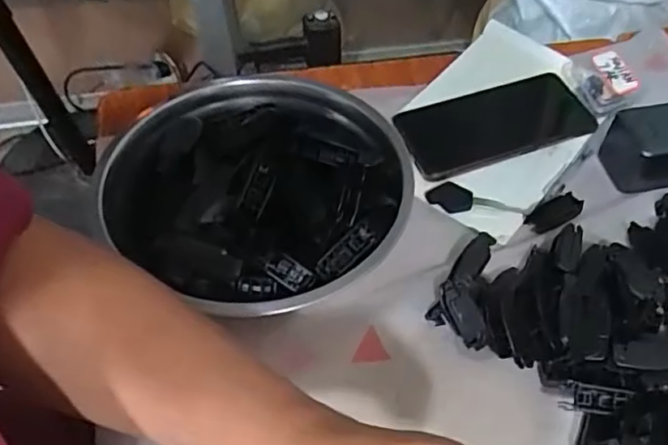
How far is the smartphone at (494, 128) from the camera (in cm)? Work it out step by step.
Edge pixels: (408, 150), (578, 98)
Physical size parallel to the image plane ≈ 15.4 cm
Size in the image = sqrt((578 - 408)^2 + (150 - 98)^2) = 178 px
Focal length ≈ 590 px
Depth = focal length * physical size / size in the image = 590 * 15.4 / 178 = 51.0 cm
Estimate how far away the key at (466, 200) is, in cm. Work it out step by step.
Edge pixels: (440, 182), (526, 215)
Physical size parallel to the image plane ≈ 7.2 cm
Size in the image = sqrt((526 - 440)^2 + (215 - 182)^2) = 92 px
Depth = focal length * physical size / size in the image = 590 * 7.2 / 92 = 46.2 cm
